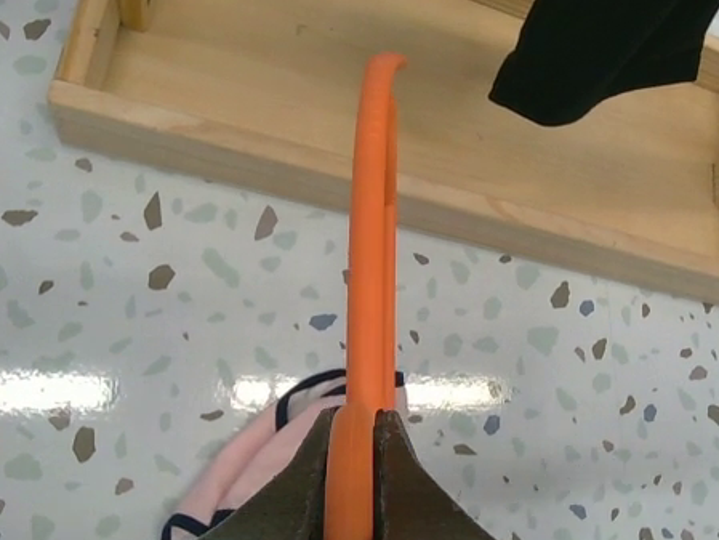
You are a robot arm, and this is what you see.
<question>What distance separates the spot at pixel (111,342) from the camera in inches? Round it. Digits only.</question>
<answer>16</answer>
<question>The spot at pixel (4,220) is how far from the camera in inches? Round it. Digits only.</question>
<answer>16</answer>
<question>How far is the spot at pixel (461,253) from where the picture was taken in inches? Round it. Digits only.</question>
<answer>19</answer>
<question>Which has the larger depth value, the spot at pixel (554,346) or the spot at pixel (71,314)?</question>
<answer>spot at pixel (554,346)</answer>
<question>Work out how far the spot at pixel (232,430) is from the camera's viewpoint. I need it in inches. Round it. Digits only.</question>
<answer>16</answer>
